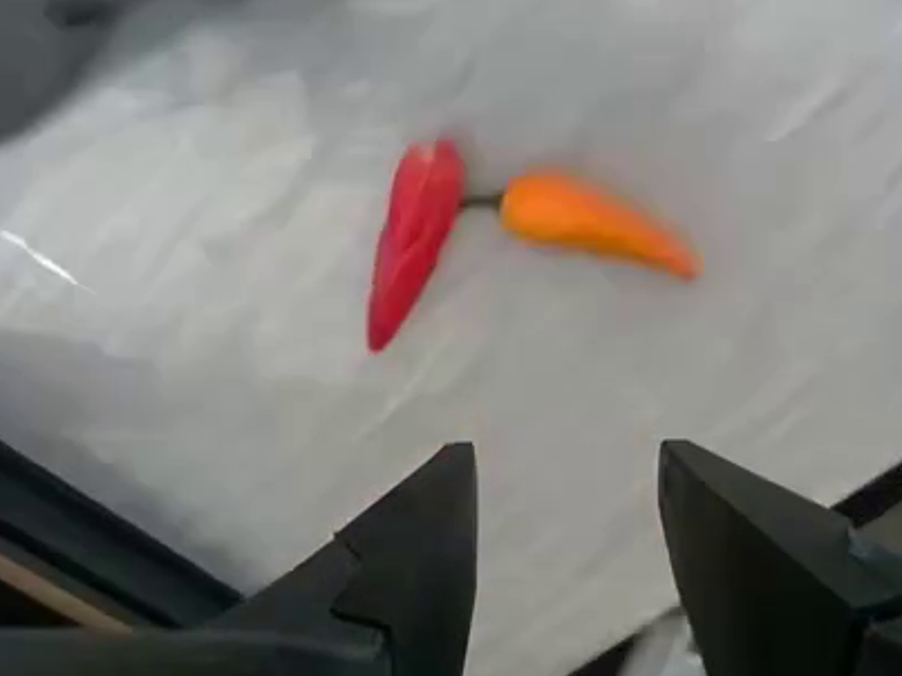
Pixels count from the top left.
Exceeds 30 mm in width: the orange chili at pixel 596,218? no
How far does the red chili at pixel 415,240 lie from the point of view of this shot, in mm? 167
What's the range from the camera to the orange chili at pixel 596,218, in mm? 166
